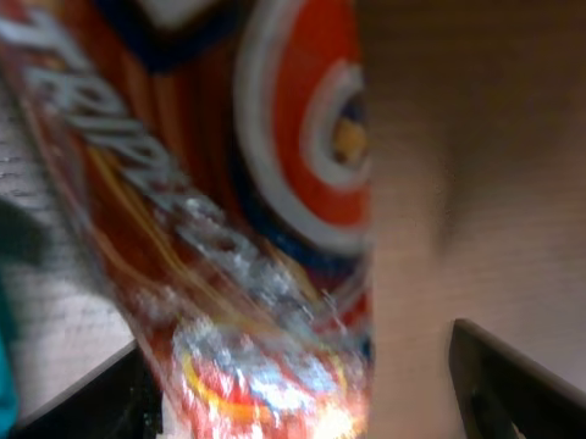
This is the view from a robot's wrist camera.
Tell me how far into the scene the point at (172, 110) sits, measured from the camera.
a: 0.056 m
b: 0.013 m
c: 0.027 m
a: 0.056 m
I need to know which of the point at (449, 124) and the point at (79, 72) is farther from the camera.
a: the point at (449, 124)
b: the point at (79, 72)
a: the point at (449, 124)
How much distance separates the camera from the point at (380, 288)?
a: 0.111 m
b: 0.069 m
a: 0.111 m
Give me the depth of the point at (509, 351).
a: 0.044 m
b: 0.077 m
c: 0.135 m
b: 0.077 m
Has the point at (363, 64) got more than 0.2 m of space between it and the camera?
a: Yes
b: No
b: No
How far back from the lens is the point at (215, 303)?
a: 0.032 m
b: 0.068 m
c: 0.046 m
b: 0.068 m
